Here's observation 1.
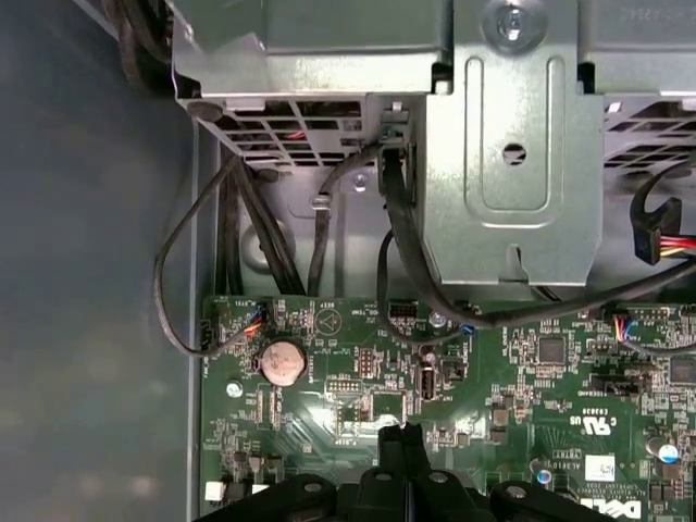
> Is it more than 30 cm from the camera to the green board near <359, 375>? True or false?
False.
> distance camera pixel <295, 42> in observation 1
12.1 cm.
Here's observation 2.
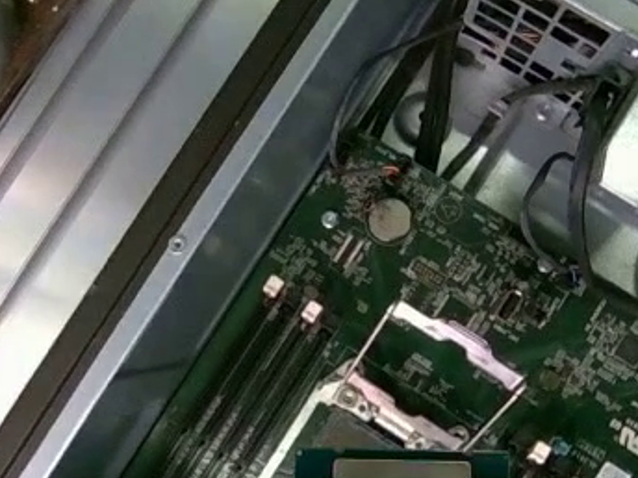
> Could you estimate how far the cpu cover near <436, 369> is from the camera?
33.3 cm.
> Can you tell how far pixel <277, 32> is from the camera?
20.0 cm.
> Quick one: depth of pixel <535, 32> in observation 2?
30.4 cm.
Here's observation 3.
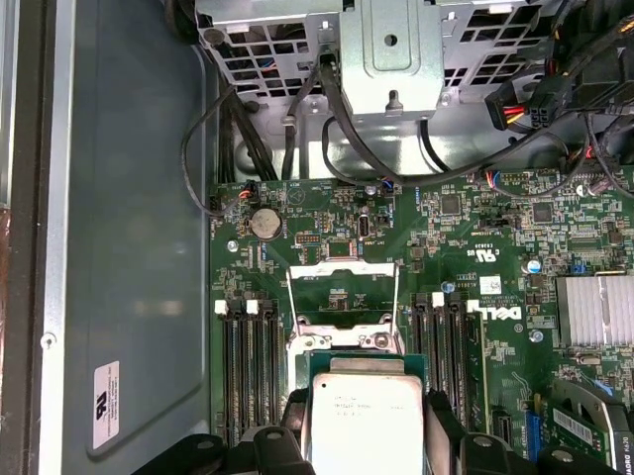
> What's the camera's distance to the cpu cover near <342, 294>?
25.8 cm.
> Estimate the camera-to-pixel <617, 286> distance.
23.8 cm.
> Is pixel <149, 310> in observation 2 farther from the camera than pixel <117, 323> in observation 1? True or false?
True.
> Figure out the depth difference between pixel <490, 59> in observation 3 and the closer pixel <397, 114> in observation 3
5.0 cm.
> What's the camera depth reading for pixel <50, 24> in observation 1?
10.7 cm.
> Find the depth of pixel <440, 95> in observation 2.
35.5 cm.
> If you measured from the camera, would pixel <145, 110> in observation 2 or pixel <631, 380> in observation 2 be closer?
Pixel <631, 380> in observation 2.
